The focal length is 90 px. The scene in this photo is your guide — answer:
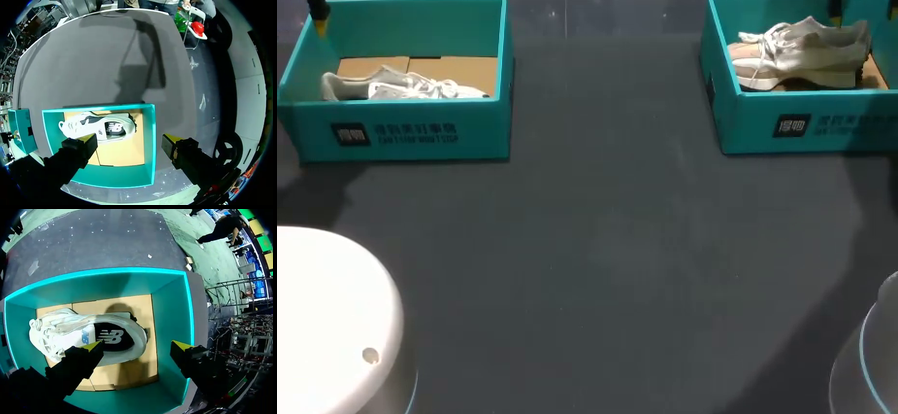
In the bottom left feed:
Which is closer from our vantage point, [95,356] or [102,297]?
[95,356]

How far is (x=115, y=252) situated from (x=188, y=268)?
1150mm

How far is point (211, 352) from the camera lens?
4.787 feet

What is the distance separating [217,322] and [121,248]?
7.548 ft

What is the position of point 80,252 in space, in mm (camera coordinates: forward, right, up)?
(891, -714, 749)

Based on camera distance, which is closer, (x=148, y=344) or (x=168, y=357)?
(x=168, y=357)

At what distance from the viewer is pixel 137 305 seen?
0.797 feet

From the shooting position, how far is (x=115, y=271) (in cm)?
10.0

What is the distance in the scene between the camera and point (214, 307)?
4.895 feet

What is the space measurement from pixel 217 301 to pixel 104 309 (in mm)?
2218

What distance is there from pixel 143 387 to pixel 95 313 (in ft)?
0.861

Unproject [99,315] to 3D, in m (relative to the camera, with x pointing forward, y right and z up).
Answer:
(0.144, -0.060, -0.007)

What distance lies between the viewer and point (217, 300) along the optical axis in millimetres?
1495

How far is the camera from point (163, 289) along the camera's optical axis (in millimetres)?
190

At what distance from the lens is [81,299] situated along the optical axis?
18.8 cm

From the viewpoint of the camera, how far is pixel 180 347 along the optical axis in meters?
0.087

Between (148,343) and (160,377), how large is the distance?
0.421ft

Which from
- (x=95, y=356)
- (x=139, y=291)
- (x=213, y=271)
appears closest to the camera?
(x=95, y=356)

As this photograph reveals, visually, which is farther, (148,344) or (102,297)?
(148,344)

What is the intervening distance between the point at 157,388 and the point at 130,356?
0.202 meters

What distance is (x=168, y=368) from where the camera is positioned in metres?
0.198

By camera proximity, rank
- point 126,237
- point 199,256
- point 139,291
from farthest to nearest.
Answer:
point 199,256 > point 126,237 > point 139,291

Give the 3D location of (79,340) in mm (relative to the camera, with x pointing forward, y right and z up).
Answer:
(137, -99, -51)
